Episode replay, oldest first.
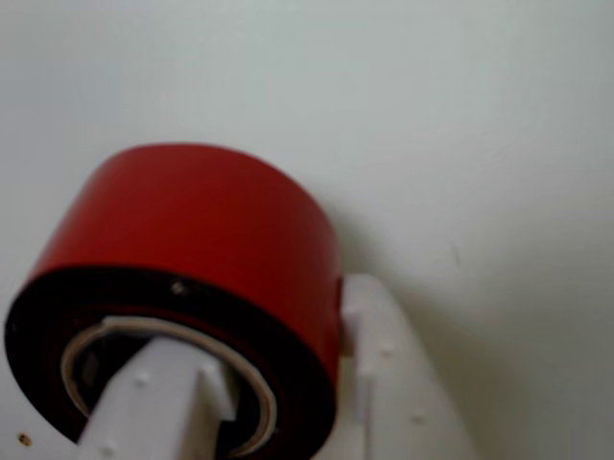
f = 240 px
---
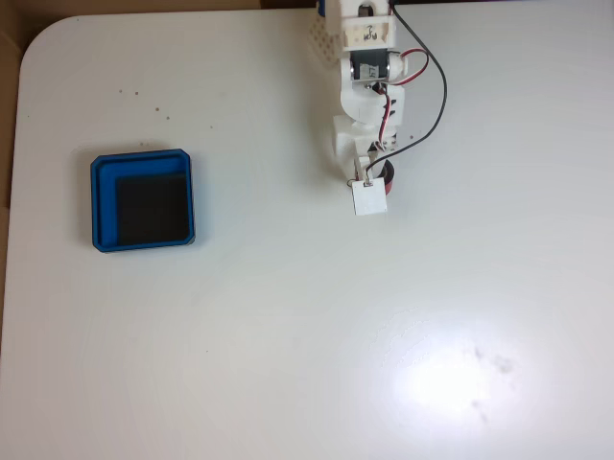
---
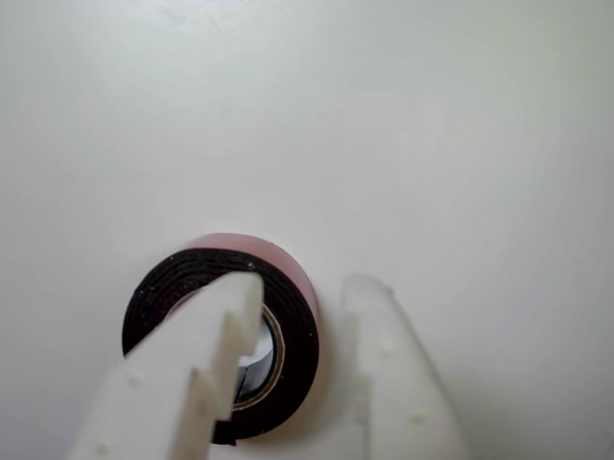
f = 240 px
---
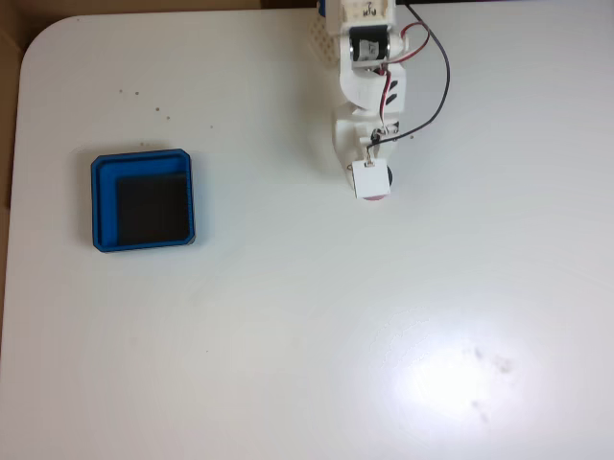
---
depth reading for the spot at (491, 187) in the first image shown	5.3 inches
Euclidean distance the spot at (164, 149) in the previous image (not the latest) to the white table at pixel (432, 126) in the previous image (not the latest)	6.4 inches
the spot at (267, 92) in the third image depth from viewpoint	5.6 inches
